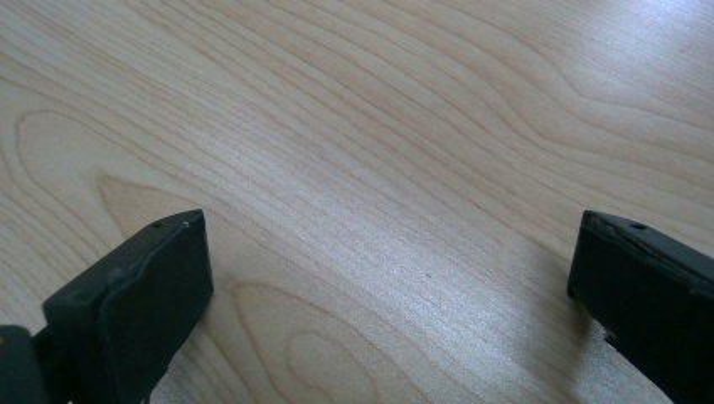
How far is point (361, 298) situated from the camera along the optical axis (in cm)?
9.5

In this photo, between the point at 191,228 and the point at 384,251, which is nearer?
the point at 191,228

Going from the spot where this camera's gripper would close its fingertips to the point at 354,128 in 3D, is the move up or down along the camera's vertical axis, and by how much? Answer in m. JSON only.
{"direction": "up", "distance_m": 0.030}

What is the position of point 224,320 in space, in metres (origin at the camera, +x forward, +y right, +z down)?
(0.093, -0.033, 0.030)

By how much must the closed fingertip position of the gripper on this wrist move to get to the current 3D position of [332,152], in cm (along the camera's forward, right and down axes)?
(0.3, -1.6, -2.2)

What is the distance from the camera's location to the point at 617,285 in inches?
2.77

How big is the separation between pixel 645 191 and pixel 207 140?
13.5cm

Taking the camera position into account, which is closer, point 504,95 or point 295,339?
point 295,339

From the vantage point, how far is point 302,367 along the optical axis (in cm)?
8.8

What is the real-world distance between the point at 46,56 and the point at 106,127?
0.152 ft

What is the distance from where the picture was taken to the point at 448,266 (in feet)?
0.324

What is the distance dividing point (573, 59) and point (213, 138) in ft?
0.426

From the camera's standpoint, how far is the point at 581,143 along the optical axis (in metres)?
0.116

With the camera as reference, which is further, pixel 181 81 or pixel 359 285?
pixel 181 81

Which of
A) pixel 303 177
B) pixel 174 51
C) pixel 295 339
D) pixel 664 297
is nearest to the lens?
pixel 664 297

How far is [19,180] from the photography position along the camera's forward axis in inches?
4.37

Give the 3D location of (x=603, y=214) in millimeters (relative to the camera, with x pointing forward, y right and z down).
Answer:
(77, 52, 3)

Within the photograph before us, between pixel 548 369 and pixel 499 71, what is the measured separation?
97 millimetres

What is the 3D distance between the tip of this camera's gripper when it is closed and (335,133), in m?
0.033

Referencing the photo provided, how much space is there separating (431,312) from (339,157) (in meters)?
0.053

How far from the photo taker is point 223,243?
0.102 m

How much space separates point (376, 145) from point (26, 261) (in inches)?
4.09

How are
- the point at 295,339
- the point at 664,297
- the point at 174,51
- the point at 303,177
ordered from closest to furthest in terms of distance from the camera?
the point at 664,297, the point at 295,339, the point at 303,177, the point at 174,51

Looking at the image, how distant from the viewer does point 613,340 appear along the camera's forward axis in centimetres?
7.4

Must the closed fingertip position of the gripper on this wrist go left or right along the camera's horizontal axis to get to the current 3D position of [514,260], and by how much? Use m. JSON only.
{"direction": "right", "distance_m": 0.034}

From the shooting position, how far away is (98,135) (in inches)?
4.66

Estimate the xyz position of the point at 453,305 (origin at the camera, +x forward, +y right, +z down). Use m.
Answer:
(0.094, 0.025, 0.027)
